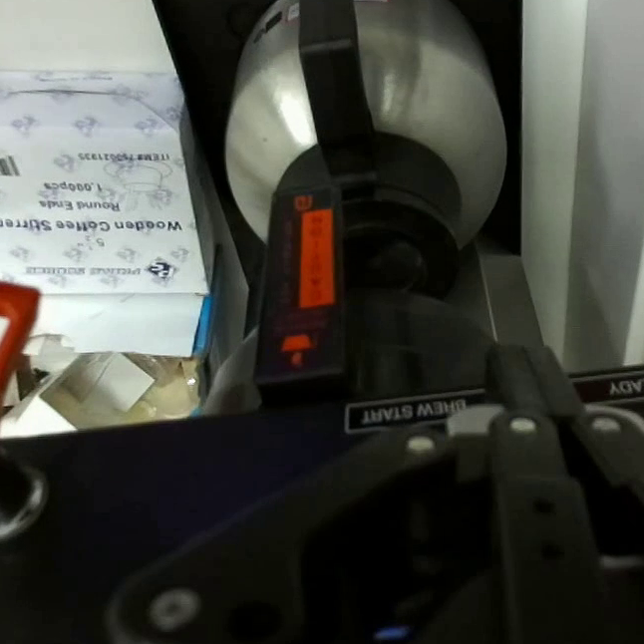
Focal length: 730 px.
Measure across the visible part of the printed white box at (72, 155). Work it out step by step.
Real size: about 15.6 cm
Edges: (71, 292), (73, 71)
Size in pixels = sqrt((73 - 71)^2 + (292 - 71)^2) = 221 px
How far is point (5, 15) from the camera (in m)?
0.454
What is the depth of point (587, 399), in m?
0.184
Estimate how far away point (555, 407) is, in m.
0.138
